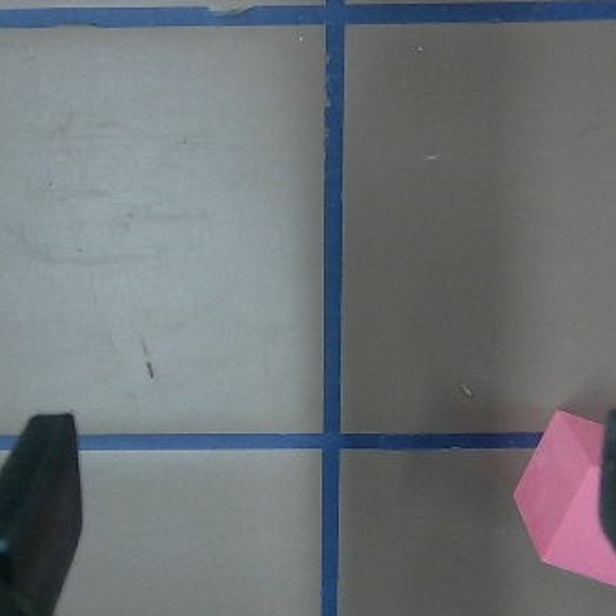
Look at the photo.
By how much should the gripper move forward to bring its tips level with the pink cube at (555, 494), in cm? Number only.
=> 26.9
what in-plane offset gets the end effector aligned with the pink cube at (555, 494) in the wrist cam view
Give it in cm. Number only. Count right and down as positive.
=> [+12.8, +16.1]
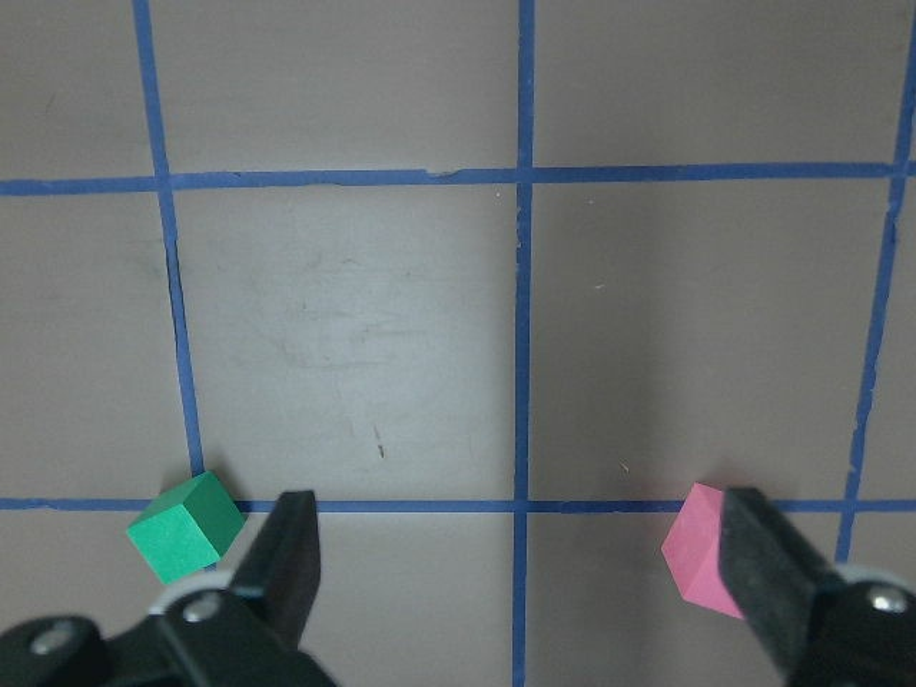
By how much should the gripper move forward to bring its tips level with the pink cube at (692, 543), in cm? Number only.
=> 27.1
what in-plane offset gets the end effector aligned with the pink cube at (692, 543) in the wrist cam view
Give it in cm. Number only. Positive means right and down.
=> [+13.3, +15.6]
